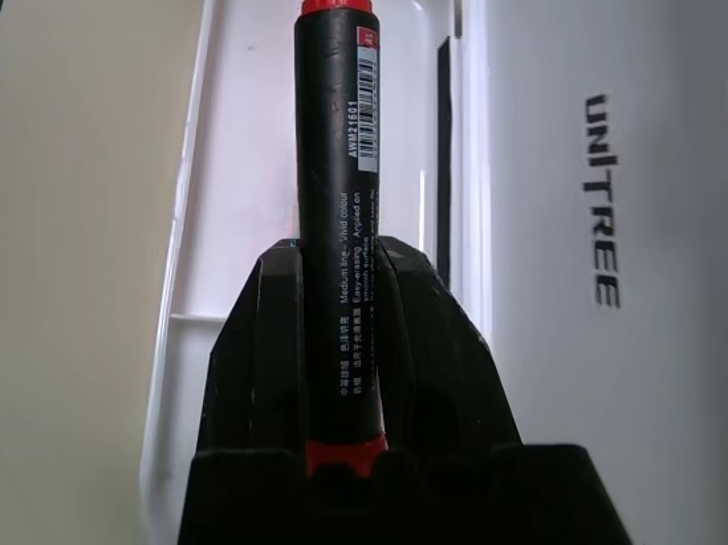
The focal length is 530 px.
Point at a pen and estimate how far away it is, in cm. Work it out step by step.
Position in the image: (340, 173)
Endpoints: (300, 232), (377, 231)
Size in pixels = √((377 − 300)² + (232 − 231)²) = 77 px
Physical size ≈ 1.6 cm
Distance = focal length × physical size ÷ size in pixels = 530 × 1.6 ÷ 77 = 11.0 cm
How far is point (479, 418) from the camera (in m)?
0.07
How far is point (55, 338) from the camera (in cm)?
15.0
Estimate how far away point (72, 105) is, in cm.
16.6
